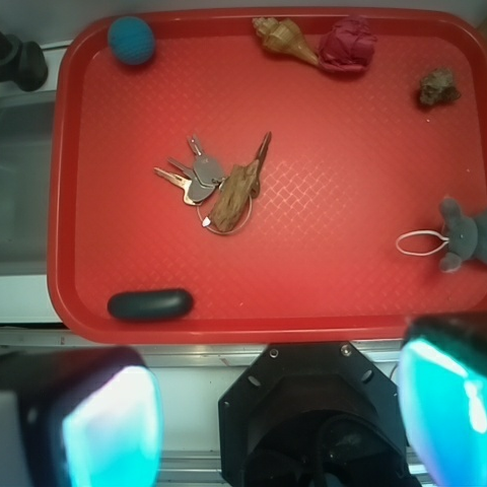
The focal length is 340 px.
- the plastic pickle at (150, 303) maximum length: 6.9 cm
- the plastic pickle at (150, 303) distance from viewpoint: 26.4 cm
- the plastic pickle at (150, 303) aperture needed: 2.5 cm
